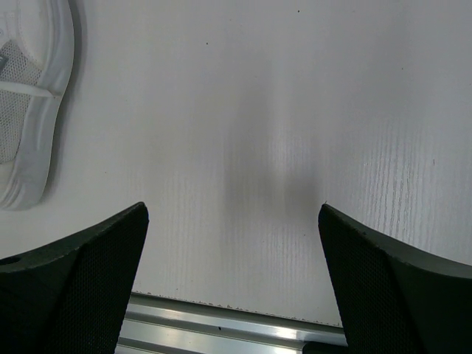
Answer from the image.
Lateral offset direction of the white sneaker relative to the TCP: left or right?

To reach the white sneaker, the hand has to go left.

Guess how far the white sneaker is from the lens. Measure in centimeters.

The white sneaker lies at roughly 28.4 centimetres from the camera.

